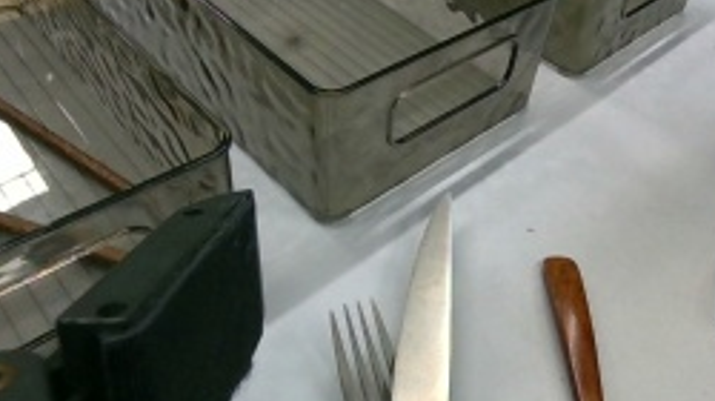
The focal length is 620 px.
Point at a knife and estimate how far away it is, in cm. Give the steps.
Position in the image: (424, 345)
Edge pixels: (396, 357), (448, 360)
Apparent span = sqrt((448 - 396)^2 + (360 - 357)^2) = 52 px
Physical span: about 1.9 cm
Distance = focal length * physical span / apparent span = 620 * 1.9 / 52 = 22.7 cm
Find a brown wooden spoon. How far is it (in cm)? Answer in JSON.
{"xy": [561, 276], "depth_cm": 26.9}
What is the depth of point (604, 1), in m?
0.352
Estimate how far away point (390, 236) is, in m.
0.284
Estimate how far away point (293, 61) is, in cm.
36.3
